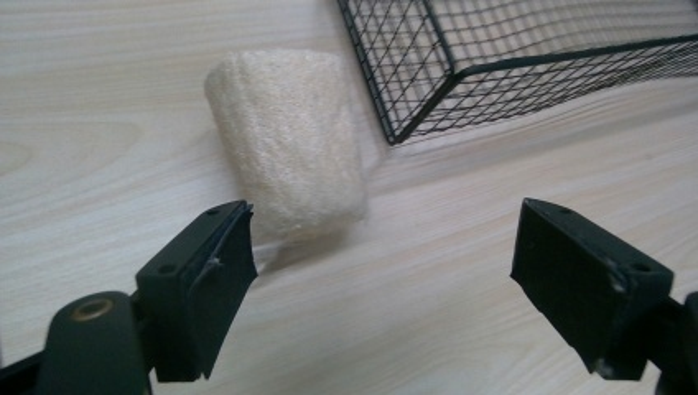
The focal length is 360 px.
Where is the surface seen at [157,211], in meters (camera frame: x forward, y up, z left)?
(0.179, -0.007, 0.096)

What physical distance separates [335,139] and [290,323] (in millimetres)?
96

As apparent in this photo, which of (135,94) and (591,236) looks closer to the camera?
(591,236)

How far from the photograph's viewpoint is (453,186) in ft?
0.74

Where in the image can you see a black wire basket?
(460, 69)

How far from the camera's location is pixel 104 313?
62 mm

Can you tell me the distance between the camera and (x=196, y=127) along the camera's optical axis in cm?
19.5

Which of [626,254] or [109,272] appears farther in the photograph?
[109,272]

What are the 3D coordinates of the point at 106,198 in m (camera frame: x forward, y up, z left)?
(0.174, 0.000, 0.119)

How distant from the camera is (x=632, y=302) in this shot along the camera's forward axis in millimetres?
65

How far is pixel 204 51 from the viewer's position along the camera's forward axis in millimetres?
208

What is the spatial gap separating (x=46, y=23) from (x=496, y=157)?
0.895 feet

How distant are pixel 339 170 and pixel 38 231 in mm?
143

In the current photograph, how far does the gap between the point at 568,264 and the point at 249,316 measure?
0.477 ft

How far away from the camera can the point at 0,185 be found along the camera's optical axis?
16.5 centimetres

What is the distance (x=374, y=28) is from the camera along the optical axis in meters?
0.24

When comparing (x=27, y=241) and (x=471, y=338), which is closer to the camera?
(x=27, y=241)

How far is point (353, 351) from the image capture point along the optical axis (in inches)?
7.25
